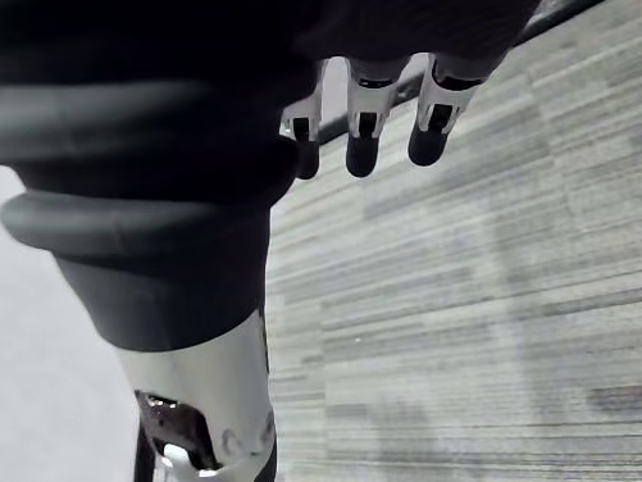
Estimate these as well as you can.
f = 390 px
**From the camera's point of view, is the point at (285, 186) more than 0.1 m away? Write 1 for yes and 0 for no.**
0

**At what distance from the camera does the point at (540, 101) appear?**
Approx. 68.3 cm

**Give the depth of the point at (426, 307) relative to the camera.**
Approx. 69.1 cm

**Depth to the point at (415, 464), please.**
Approx. 62.7 cm

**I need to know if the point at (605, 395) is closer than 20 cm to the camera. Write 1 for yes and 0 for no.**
0

